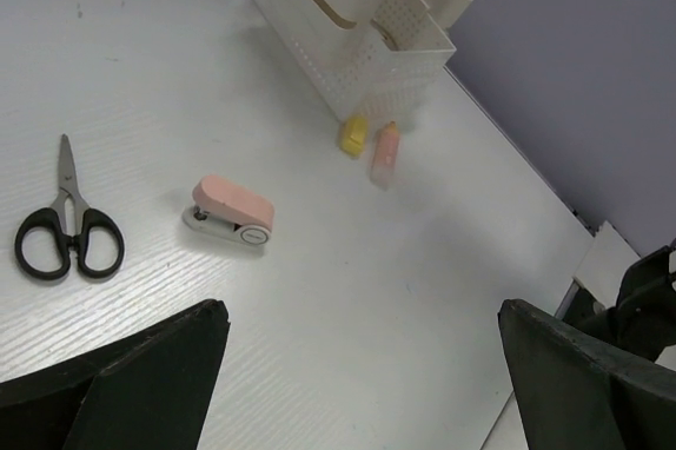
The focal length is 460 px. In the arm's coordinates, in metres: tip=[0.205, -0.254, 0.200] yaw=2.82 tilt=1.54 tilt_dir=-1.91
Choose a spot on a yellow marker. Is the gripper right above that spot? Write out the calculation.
Yellow marker: at (355, 132)
Going straight down, the gripper lands at: (216, 444)
Error right in the image ~ 0.072 m
Error up in the image ~ 0.316 m
Image right, in the arm's axes = (cos(yaw), sin(yaw)) = (cos(2.82), sin(2.82)) = (-0.949, 0.316)
Image up, in the arm's axes = (-sin(yaw), cos(yaw)) = (-0.316, -0.949)
Move = error right * image right + error up * image up = 0.072 * (-0.949, 0.316) + 0.316 * (-0.316, -0.949) = (-0.168, -0.277) m
Goal = tip + move = (0.205, -0.254) + (-0.168, -0.277) = (0.037, -0.531) m
Length of the move = sqrt((-0.168)**2 + (-0.277)**2) = 0.324 m
Lined up (within 0.02 m)? 0.324 >= 0.02, so no
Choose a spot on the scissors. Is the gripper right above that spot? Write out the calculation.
Scissors: at (48, 218)
Going straight down, the gripper lands at: (216, 444)
Error right in the image ~ -0.133 m
Error up in the image ~ 0.117 m
Image right, in the arm's axes = (cos(yaw), sin(yaw)) = (cos(2.82), sin(2.82)) = (-0.949, 0.316)
Image up, in the arm's axes = (-sin(yaw), cos(yaw)) = (-0.316, -0.949)
Move = error right * image right + error up * image up = -0.133 * (-0.949, 0.316) + 0.117 * (-0.316, -0.949) = (0.089, -0.153) m
Goal = tip + move = (0.205, -0.254) + (0.089, -0.153) = (0.294, -0.407) m
Length of the move = sqrt(0.089**2 + (-0.153)**2) = 0.177 m
Lined up (within 0.02 m)? 0.177 >= 0.02, so no
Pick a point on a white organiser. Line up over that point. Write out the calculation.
White organiser: at (372, 51)
Going straight down, the gripper lands at: (216, 444)
Error right in the image ~ 0.052 m
Error up in the image ~ 0.344 m
Image right, in the arm's axes = (cos(yaw), sin(yaw)) = (cos(2.82), sin(2.82)) = (-0.949, 0.316)
Image up, in the arm's axes = (-sin(yaw), cos(yaw)) = (-0.316, -0.949)
Move = error right * image right + error up * image up = 0.052 * (-0.949, 0.316) + 0.344 * (-0.316, -0.949) = (-0.158, -0.310) m
Goal = tip + move = (0.205, -0.254) + (-0.158, -0.310) = (0.047, -0.564) m
Length of the move = sqrt((-0.158)**2 + (-0.310)**2) = 0.348 m
Lined up to begin with (within 0.02 m)? 0.348 >= 0.02, so no
